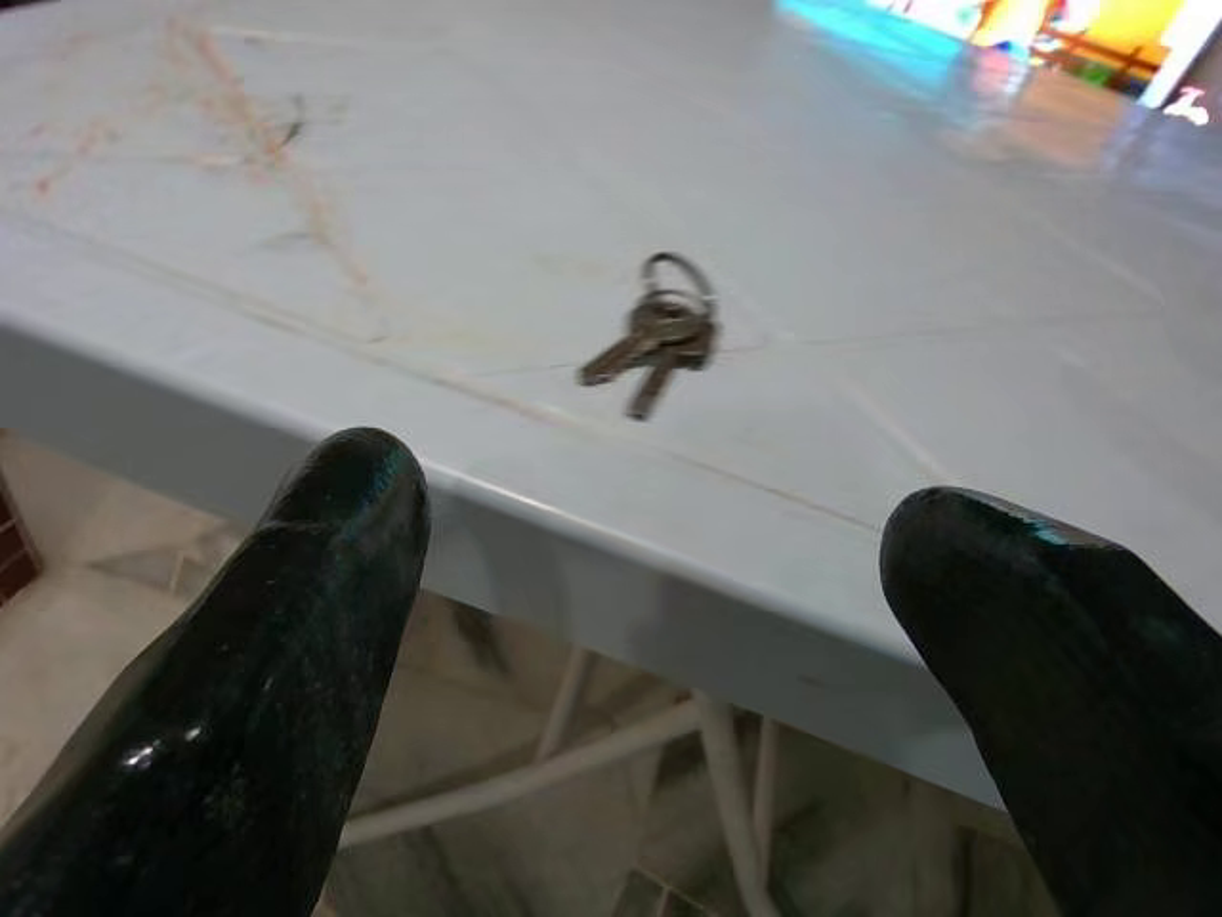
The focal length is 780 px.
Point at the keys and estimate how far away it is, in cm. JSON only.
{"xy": [653, 341], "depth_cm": 22.0}
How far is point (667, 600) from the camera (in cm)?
17.1
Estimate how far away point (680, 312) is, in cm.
23.2
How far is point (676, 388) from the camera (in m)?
0.210
